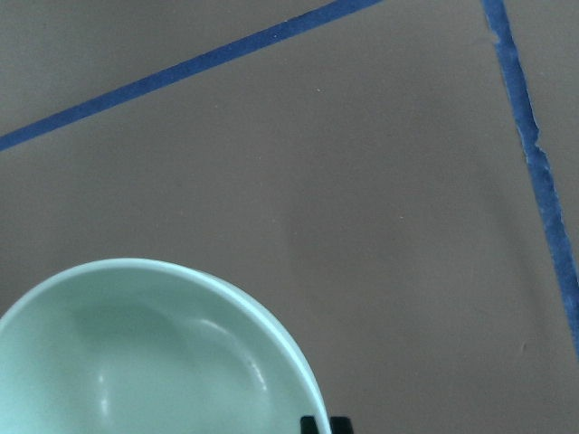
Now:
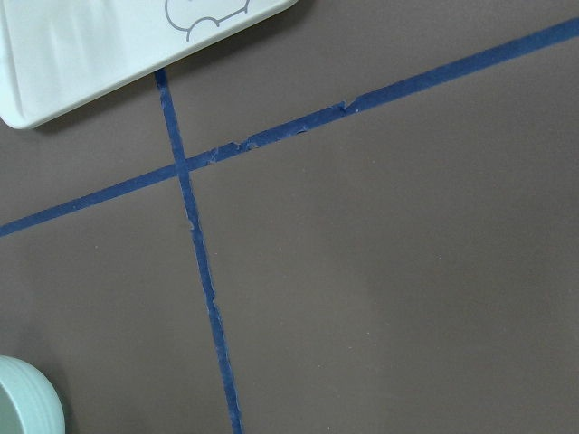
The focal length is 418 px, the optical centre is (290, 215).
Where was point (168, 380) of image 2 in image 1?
[456, 266]
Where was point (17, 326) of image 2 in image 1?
[173, 223]
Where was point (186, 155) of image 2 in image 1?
out of view
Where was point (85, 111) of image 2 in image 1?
out of view
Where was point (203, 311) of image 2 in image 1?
[520, 159]
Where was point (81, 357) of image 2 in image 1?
[294, 253]
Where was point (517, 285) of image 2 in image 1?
out of view
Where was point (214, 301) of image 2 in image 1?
[543, 142]
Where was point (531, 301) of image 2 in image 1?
out of view
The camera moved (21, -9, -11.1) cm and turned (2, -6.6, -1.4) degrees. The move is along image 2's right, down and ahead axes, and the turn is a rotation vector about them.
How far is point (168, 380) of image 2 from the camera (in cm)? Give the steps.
In image 1: (456, 266)
Lens distortion: small
Corrected for the turn = (456, 266) rotated by (-2, 6.6, 1.4) degrees = (514, 289)
Shift in x = 514 − 168 = 346 px
Pixels from centre = 514 − 290 = 224 px
Depth = (focal length × move right − pixels from centre × move ahead) / shift = (418 × 21 − 224 × (-11.1)) / 346 = (8778 − (-2486.4)) / 346 = 11264.4 / 346 = 32.6 cm
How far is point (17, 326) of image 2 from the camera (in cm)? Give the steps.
In image 1: (173, 223)
Lens distortion: small
Corrected for the turn = (173, 223) rotated by (-2, 6.6, 1.4) degrees = (223, 235)
Shift in x = 223 − 17 = 206 px
Pixels from centre = 223 − 290 = -67 px
Depth = (focal length × move right − pixels from centre × move ahead) / shift = (418 × 21 − (-67) × (-11.1)) / 206 = (8778 − 743.7) / 206 = 8034.3 / 206 = 39.0 cm
